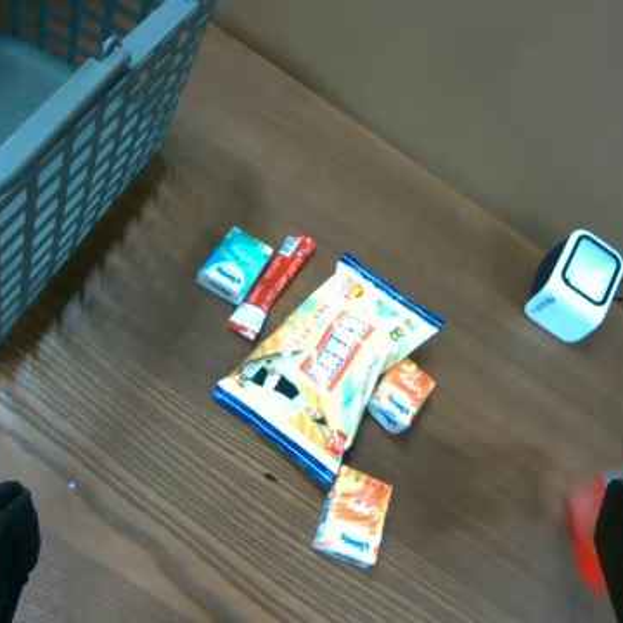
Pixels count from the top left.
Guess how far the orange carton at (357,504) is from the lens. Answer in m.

around 0.500 m

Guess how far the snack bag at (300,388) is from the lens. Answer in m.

around 0.538 m

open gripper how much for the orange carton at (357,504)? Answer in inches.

around 2.2 in

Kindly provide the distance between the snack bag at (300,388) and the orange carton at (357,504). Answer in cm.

around 11.8 cm

